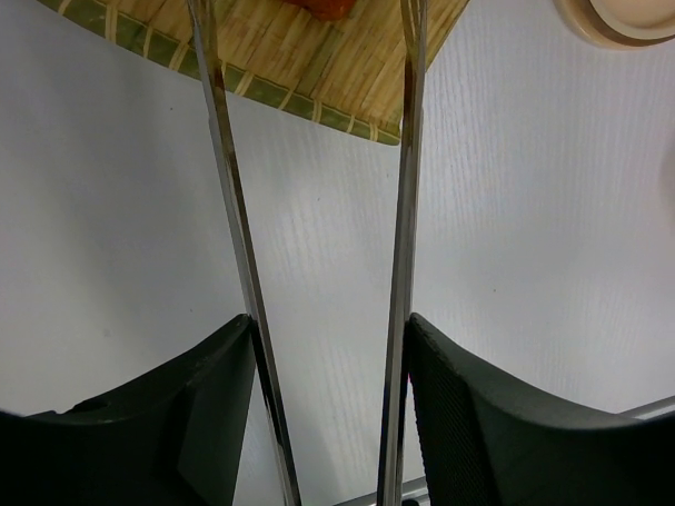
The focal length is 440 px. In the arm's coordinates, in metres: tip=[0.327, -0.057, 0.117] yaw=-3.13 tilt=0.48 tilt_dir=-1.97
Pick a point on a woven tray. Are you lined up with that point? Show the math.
Woven tray: pixel (298, 57)
Where the gripper would land: (292, 225)
Offset right in the image ≈ 0.003 m
Offset up in the image ≈ 0.084 m
Image right, in the arm's axes = (cos(yaw), sin(yaw)) = (cos(-3.13), sin(-3.13)) = (-1.000, -0.012)
Image up, in the arm's axes = (-sin(yaw), cos(yaw)) = (0.012, -1.000)
Move = offset right * image right + offset up * image up = 0.003 * (-1.000, -0.012) + 0.084 * (0.012, -1.000) = (-0.002, -0.084) m
Target = tip + move = (0.327, -0.057) + (-0.002, -0.084) = (0.325, -0.141) m
Length of the move = sqrt((-0.002)^2 + (-0.084)^2) = 0.084 m
Lined up (within 0.02 m)? 0.084 >= 0.02, so no
